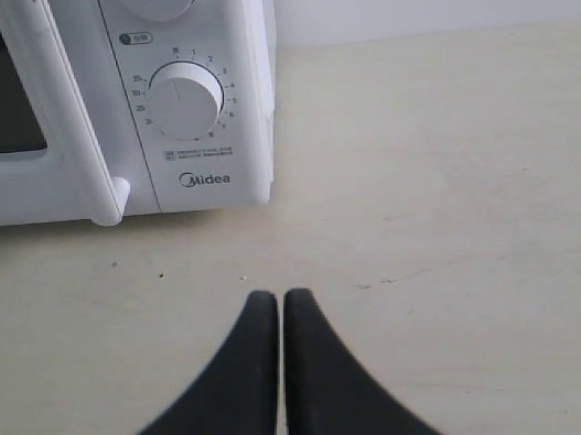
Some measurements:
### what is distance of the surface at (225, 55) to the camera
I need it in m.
0.311 m

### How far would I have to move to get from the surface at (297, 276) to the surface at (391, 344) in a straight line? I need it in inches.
3.0 in

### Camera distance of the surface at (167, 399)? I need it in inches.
11.8 in

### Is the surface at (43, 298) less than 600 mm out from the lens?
yes

